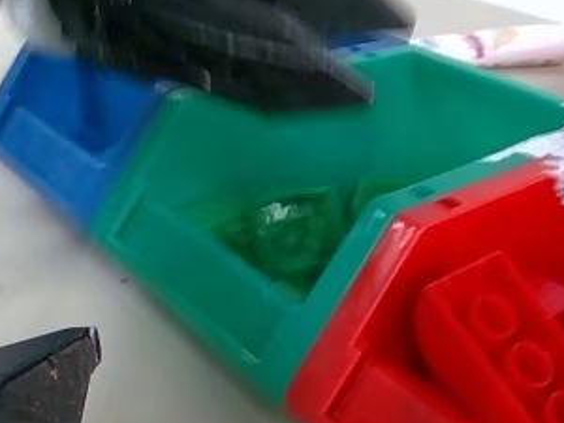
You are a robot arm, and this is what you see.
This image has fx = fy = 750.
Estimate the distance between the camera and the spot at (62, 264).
32.4cm
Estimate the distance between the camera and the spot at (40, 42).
23.7cm
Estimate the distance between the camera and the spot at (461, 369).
19.2cm
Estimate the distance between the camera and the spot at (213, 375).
25.7cm
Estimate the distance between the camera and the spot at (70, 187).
30.9cm
